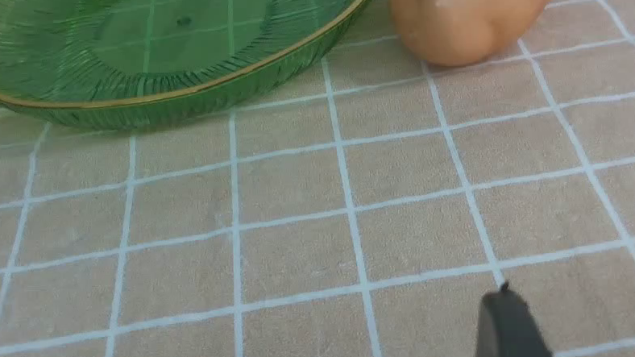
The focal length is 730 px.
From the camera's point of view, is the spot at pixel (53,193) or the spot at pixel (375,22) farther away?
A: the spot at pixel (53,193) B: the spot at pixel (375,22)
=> B: the spot at pixel (375,22)
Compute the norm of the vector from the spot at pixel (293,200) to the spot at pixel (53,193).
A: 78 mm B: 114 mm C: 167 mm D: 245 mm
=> B: 114 mm
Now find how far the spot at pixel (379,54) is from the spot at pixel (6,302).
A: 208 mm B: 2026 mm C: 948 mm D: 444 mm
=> A: 208 mm
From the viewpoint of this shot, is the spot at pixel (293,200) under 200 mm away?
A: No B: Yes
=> A: No
